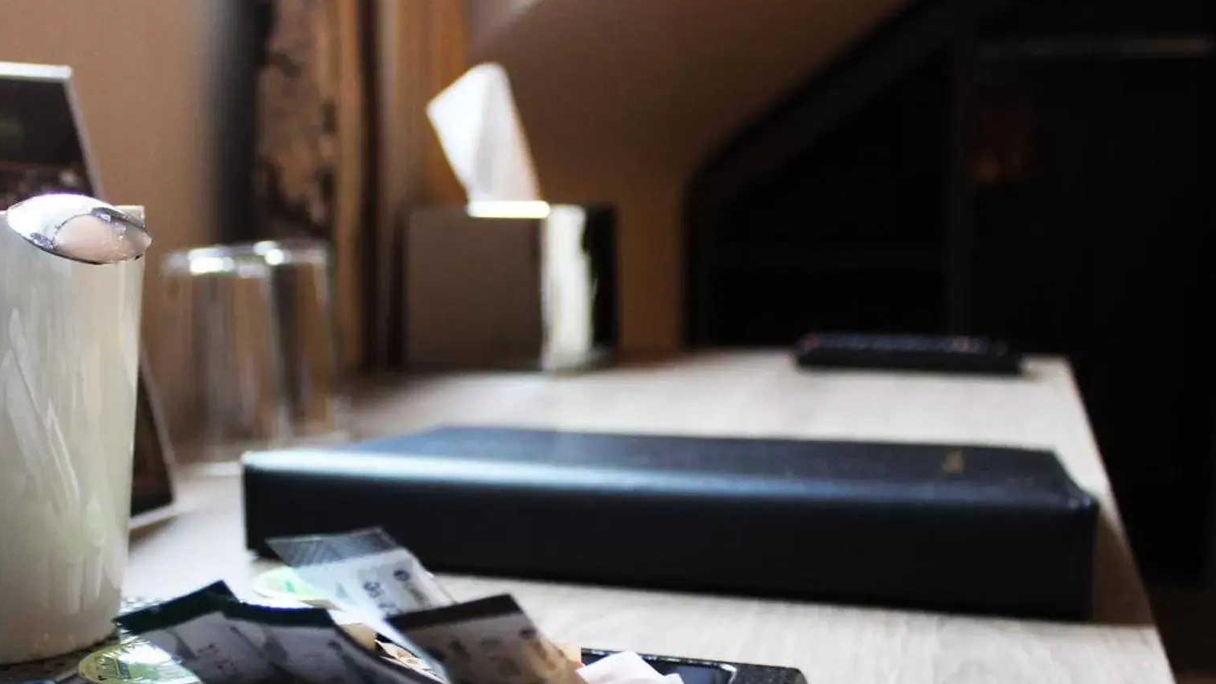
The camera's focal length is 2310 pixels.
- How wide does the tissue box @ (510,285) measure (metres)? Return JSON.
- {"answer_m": 0.12}
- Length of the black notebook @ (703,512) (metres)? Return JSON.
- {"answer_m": 0.31}
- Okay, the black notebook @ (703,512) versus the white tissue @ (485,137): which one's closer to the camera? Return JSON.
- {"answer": "black notebook"}
